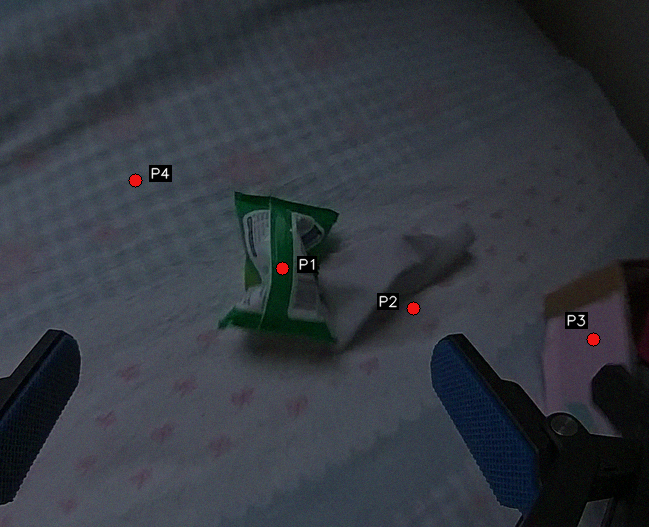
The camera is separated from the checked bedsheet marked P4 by 30 cm.
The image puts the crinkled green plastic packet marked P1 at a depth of 27 cm.
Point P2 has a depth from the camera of 33 cm.
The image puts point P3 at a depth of 30 cm.
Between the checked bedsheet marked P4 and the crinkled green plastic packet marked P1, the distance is 14 cm.
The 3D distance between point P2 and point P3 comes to 17 cm.
